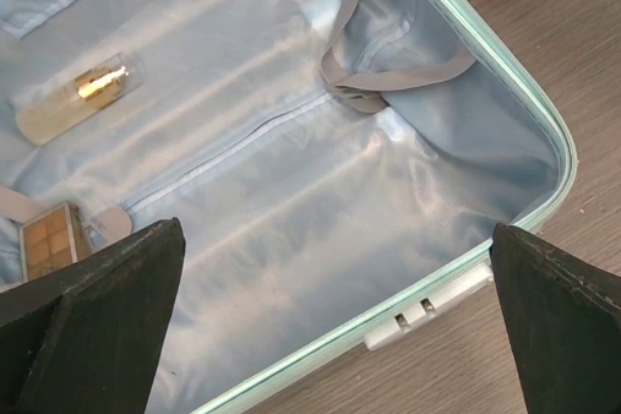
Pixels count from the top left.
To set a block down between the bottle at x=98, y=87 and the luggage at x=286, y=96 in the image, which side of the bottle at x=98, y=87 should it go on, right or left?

Right.

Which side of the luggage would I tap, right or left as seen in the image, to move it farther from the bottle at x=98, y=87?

Left.

